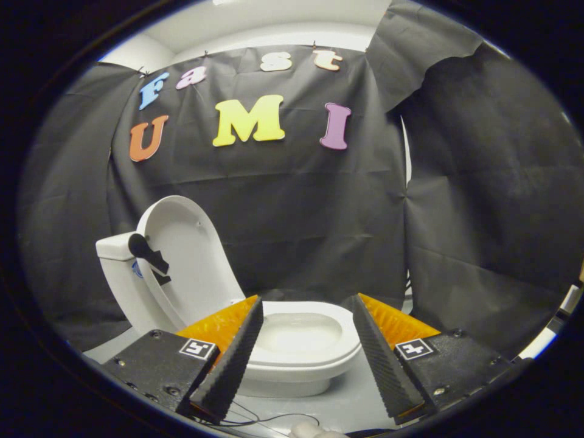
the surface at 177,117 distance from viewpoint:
0.919 metres.
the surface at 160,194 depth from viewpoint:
1.010 metres.
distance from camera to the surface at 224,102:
0.901 metres.
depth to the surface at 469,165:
0.417 metres.
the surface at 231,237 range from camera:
1.075 metres.
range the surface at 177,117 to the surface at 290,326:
1.399 metres.
